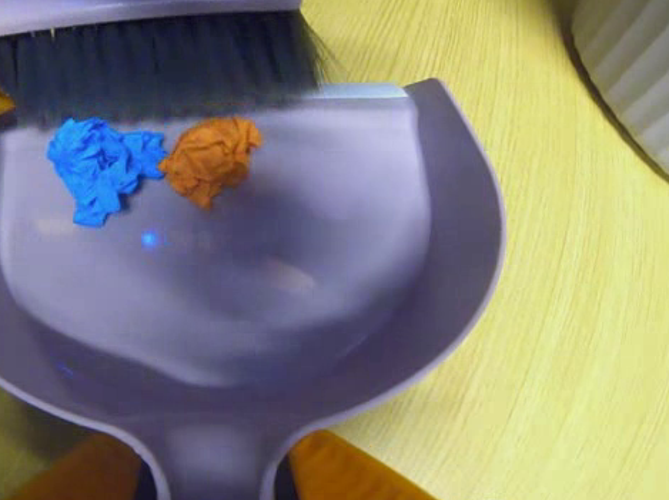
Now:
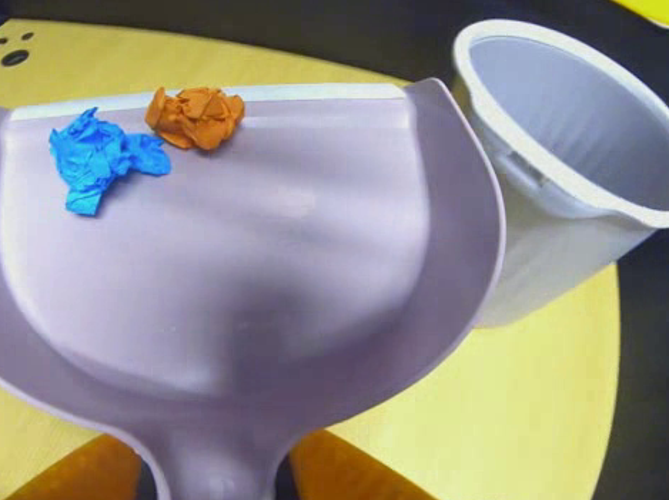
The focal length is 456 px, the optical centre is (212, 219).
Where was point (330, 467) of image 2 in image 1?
on the gripper
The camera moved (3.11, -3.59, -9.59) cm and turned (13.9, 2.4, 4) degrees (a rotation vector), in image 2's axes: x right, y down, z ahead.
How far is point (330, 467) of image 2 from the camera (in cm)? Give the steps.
In image 1: it moves with the camera, so can't triangulate
Depth ≈ 9.8 cm
